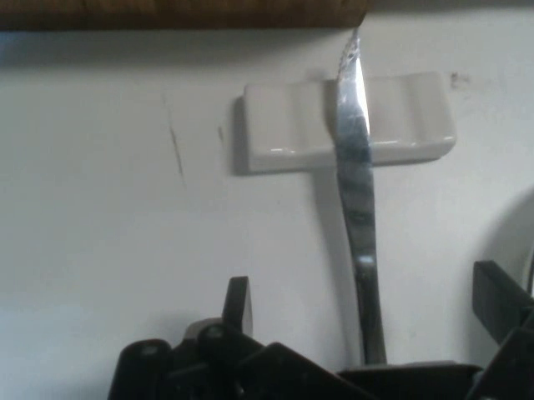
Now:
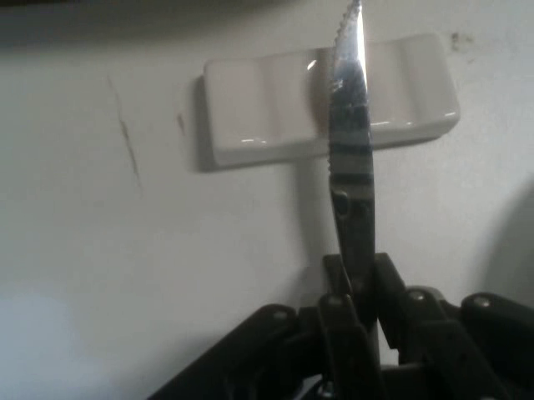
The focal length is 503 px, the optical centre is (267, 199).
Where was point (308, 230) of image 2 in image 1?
[324, 230]
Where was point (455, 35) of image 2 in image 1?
[455, 75]
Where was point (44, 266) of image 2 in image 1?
[100, 246]
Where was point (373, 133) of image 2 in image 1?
[383, 150]
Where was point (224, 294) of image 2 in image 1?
[250, 279]
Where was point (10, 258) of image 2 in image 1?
[72, 238]
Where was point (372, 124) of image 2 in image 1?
[382, 142]
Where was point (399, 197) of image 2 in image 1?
[403, 207]
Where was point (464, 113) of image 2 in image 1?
[460, 139]
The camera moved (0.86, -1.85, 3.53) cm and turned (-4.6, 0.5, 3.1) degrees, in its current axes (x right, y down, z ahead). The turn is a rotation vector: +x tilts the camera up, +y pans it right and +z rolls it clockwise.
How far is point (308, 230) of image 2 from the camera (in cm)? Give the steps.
Match in image 1: (324, 230)
Lens distortion: small
Corrected for the turn = (324, 230) rotated by (4.6, -0.5, -3.1) degrees = (320, 187)
Parallax in y = 187 - 230 = -43 px
Pixels from centre = 187 - 199 = -12 px
Depth = (focal length × move down - pixels from centre × move ahead) / parallax = (503 × (-1.85) - (-12) × 3.53) / (-43) = (-930.55 - (-42.36)) / (-43) = -888.19 / (-43) = 20.7 cm
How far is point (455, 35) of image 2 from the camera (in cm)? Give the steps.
Match in image 1: (455, 75)
Lens distortion: small
Corrected for the turn = (455, 75) rotated by (4.6, -0.5, -3.1) degrees = (446, 21)
Parallax in y = 21 - 35 = -14 px
Pixels from centre = 21 - 199 = -178 px
Depth = (focal length × move down - pixels from centre × move ahead) / parallax = (503 × (-1.85) - (-178) × 3.53) / (-14) = (-930.55 - (-628.34)) / (-14) = -302.21 / (-14) = 21.6 cm
